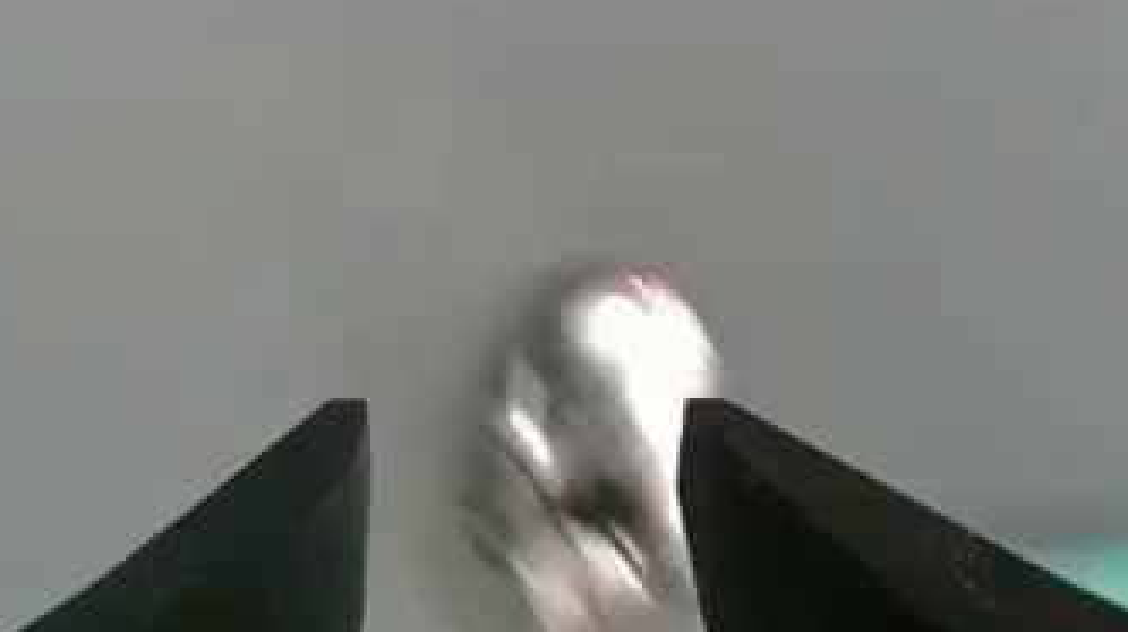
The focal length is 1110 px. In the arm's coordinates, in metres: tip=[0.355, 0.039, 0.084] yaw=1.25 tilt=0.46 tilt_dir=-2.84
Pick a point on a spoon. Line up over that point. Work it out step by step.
Spoon: at (575, 524)
Where the gripper would land: (643, 377)
Gap right in the picture ≈ -0.011 m
Gap up in the picture ≈ -0.025 m
Picture right, in the arm's axes = (cos(yaw), sin(yaw)) = (cos(1.25), sin(1.25)) = (0.315, 0.949)
Picture up, in the arm's axes = (-sin(yaw), cos(yaw)) = (-0.949, 0.315)
Move = gap right × picture right + gap up × picture up = -0.011 × (0.315, 0.949) + (-0.025) × (-0.949, 0.315) = (0.020, -0.018) m
New position = tip + move = (0.355, 0.039) + (0.020, -0.018) = (0.375, 0.021) m
Distance to move = √(0.020² + (-0.018)²) = 0.027 m
Lined up to begin with (within 0.02 m)? 0.027 ≥ 0.02, so no
